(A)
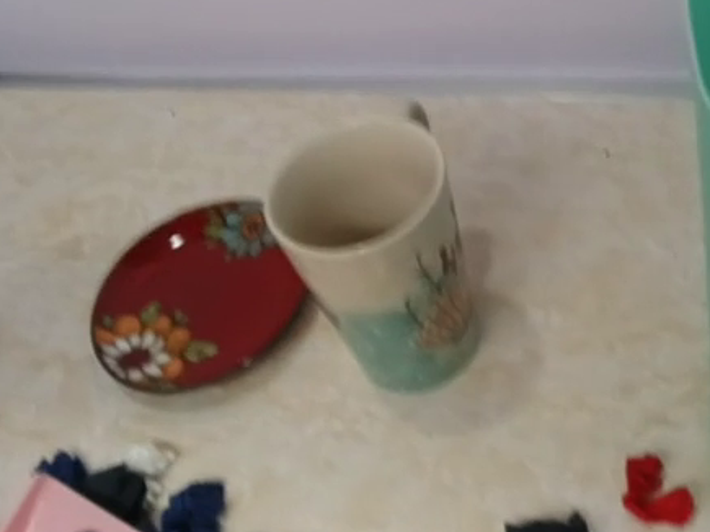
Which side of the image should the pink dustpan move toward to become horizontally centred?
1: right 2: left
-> 1
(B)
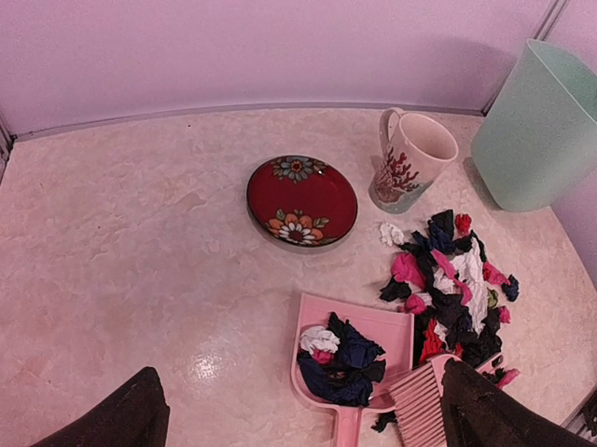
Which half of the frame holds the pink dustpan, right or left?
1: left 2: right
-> 2
